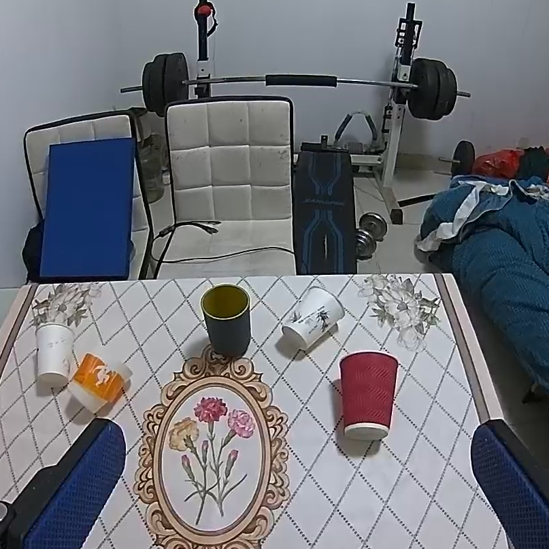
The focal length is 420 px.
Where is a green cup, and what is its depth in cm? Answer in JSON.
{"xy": [226, 320], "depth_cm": 57.9}
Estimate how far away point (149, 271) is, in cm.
123.3
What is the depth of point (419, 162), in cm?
247.0
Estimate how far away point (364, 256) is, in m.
1.871
